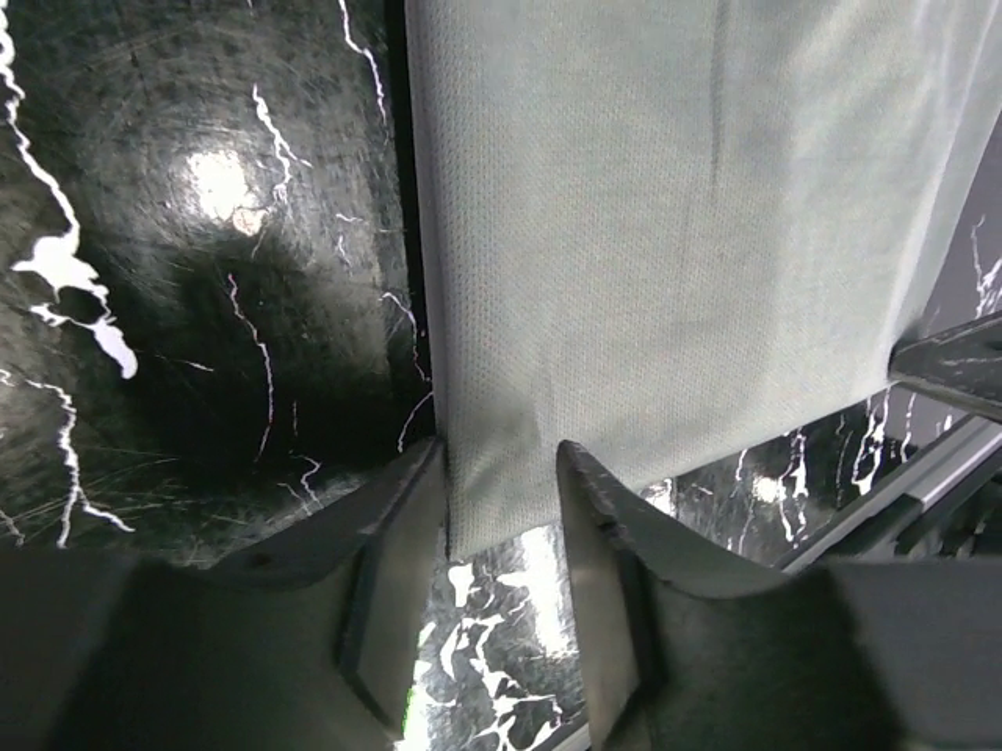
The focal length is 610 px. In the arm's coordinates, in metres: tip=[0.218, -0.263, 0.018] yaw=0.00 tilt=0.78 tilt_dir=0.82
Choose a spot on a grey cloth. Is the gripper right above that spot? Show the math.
Grey cloth: at (691, 202)
Where the gripper would land: (489, 456)
Gap right in the picture ≈ 0.062 m
Gap up in the picture ≈ 0.060 m
Picture right, in the arm's axes = (cos(yaw), sin(yaw)) = (cos(0.00), sin(0.00)) = (1.000, 0.000)
Picture up, in the arm's axes = (-sin(yaw), cos(yaw)) = (0.000, 1.000)
Move = gap right × picture right + gap up × picture up = 0.062 × (1.000, 0.000) + 0.060 × (0.000, 1.000) = (0.062, 0.060) m
Goal = tip + move = (0.218, -0.263) + (0.062, 0.060) = (0.280, -0.203) m
Length of the move = √(0.062² + 0.060²) = 0.086 m
Lined up (within 0.02 m)? 0.086 ≥ 0.02, so no
